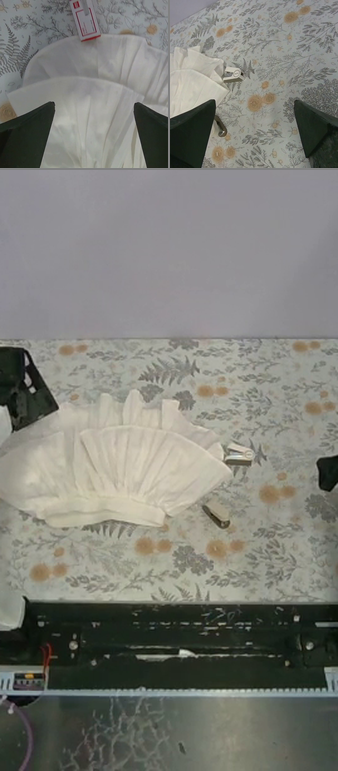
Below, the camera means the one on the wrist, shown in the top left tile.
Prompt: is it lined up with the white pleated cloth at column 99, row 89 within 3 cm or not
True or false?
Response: False.

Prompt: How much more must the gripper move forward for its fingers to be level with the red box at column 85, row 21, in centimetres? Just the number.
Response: 16.0

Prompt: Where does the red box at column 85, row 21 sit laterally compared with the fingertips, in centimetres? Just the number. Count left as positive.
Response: +1.5

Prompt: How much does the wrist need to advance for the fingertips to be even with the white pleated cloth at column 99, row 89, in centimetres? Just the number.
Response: 7.2

